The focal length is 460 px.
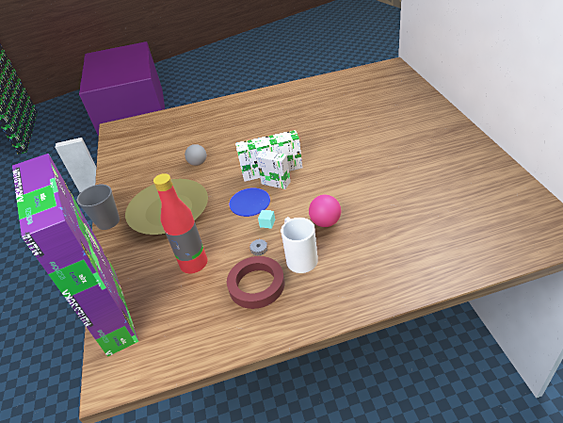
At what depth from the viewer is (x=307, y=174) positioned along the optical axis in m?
1.175

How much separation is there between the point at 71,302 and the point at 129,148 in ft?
2.307

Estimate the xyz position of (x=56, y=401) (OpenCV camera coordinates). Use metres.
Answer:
(-0.711, 0.601, 1.514)

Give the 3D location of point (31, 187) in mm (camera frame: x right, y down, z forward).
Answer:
(-381, -36, 728)

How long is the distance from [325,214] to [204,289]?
29.3 centimetres

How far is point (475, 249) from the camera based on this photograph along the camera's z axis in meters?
0.930

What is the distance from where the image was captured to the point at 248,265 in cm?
94.6

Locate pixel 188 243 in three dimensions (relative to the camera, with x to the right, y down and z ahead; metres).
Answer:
(-0.182, 0.063, 0.924)

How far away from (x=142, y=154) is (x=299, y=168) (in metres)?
0.465

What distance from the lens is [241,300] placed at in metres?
0.886

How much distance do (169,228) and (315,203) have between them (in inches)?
12.07

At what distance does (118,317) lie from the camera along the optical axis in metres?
0.814

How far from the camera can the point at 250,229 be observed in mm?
1054

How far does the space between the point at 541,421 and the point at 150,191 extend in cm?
123.8

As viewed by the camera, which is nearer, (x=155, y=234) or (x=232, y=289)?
(x=232, y=289)

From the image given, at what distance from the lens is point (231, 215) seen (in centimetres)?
109.8

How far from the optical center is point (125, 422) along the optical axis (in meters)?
1.432

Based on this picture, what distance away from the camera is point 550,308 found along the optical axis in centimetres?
113.7

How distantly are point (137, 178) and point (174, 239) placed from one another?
15.96 inches
